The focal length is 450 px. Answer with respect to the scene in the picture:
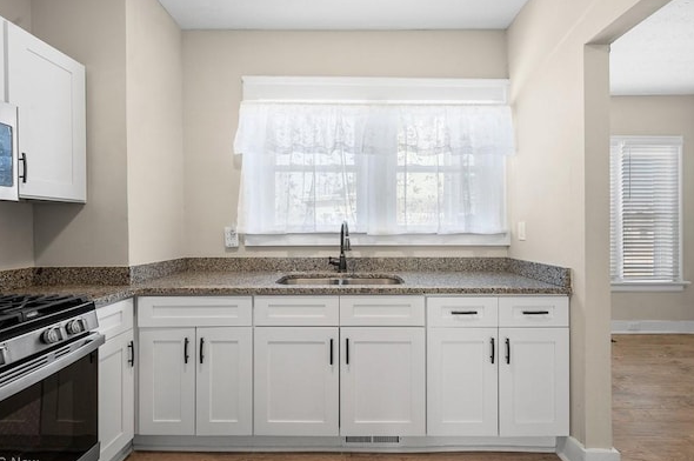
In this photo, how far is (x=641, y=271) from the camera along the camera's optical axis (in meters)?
4.76

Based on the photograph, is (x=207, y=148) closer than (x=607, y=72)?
No

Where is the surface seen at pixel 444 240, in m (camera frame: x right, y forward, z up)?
(0.67, 3.12, -0.07)

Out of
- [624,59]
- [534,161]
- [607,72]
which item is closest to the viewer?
[607,72]

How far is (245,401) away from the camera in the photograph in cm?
235

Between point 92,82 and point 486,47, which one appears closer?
point 92,82

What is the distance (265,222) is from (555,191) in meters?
1.83

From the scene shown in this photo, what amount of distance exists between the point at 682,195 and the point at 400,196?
3.52 meters

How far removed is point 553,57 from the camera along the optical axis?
2434mm

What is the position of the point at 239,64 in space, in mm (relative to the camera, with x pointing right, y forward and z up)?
(-741, 3108, 1147)

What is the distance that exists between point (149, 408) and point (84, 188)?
3.94 ft

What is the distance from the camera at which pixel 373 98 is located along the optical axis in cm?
309

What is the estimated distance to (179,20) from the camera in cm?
299

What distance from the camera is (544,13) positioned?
2522 mm

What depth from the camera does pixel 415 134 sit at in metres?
3.09

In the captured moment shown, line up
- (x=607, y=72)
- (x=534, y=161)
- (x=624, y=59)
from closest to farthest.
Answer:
(x=607, y=72), (x=534, y=161), (x=624, y=59)

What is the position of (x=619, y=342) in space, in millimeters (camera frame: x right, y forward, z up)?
(2669, 4408, -1101)

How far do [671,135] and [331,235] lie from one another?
3.96 m

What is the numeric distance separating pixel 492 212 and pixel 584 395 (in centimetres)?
132

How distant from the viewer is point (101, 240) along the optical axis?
2.42 meters

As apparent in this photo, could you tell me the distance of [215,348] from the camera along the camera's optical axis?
7.73 feet

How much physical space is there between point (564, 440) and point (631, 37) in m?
2.85
